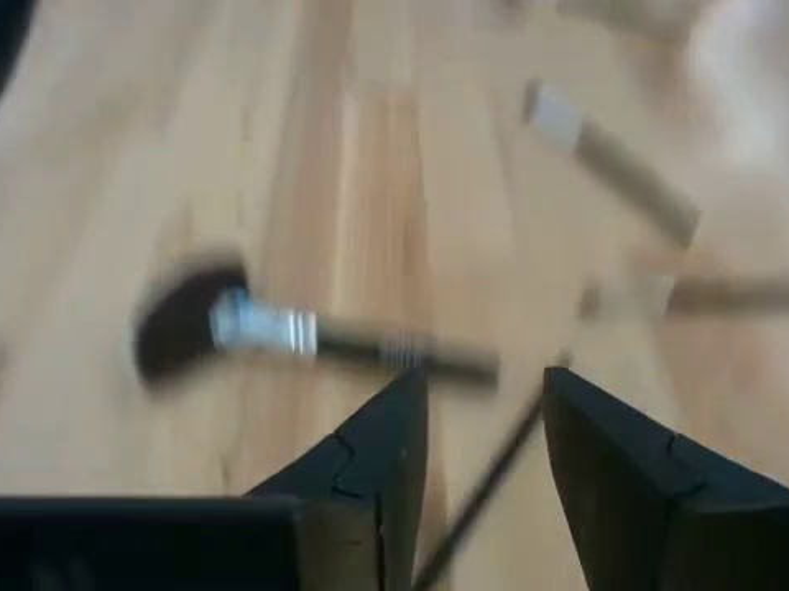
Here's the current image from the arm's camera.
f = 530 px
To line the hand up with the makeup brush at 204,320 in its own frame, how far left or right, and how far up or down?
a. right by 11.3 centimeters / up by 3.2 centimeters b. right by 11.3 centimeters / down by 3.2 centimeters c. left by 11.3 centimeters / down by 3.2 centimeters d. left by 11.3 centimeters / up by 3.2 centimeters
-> c
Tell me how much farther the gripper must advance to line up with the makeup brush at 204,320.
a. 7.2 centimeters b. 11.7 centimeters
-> b
